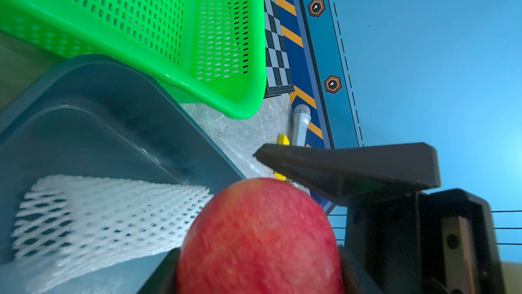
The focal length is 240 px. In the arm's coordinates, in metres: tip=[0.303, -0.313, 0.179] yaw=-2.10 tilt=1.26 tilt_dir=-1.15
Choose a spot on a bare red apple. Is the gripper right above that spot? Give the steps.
Bare red apple: at (259, 259)
Going straight down, the gripper lands at: (54, 251)
Offset right in the image: about -0.021 m (as if seen from straight overhead; perspective puts the point's pixel right of the landing spot)
Offset up in the image: about 0.002 m
Image right, in the arm's axes = (cos(yaw), sin(yaw)) = (cos(-2.10), sin(-2.10)) = (-0.505, -0.863)
Image up, in the arm's axes = (-sin(yaw), cos(yaw)) = (0.863, -0.505)
Move = offset right * image right + offset up * image up = -0.021 * (-0.505, -0.863) + 0.002 * (0.863, -0.505) = (0.012, 0.017) m
New position = tip + move = (0.303, -0.313) + (0.012, 0.017) = (0.315, -0.296) m
Distance to move = sqrt(0.012^2 + 0.017^2) = 0.021 m
Lined up (within 0.02 m)? 0.021 >= 0.02, so no
